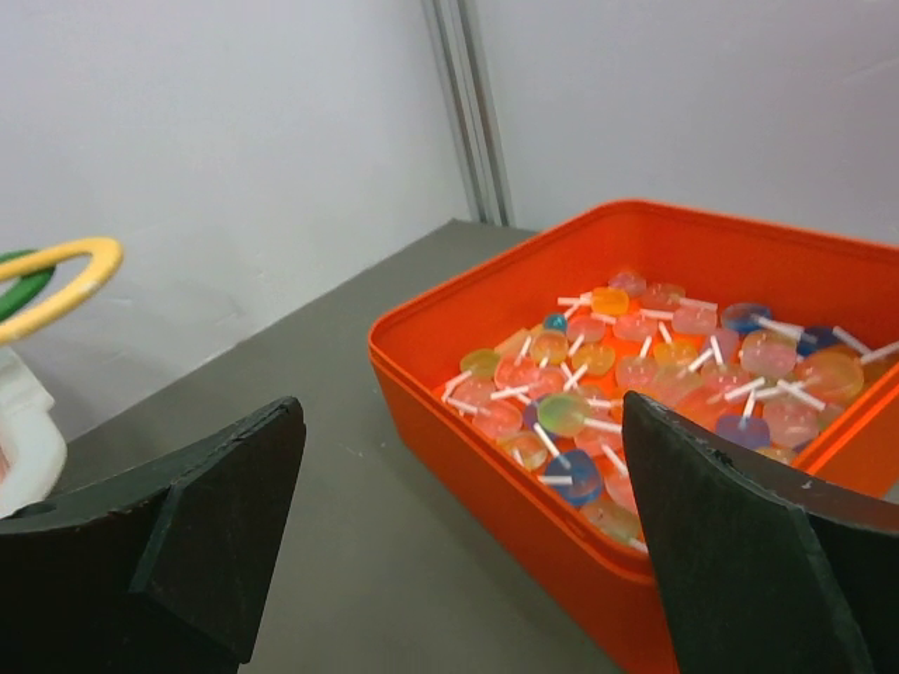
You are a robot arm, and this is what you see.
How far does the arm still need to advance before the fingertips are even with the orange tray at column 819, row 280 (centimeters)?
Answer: 10.2 centimeters from the fingertips.
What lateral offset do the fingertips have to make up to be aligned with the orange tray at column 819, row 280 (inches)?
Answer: 6.5 inches to the right or so.
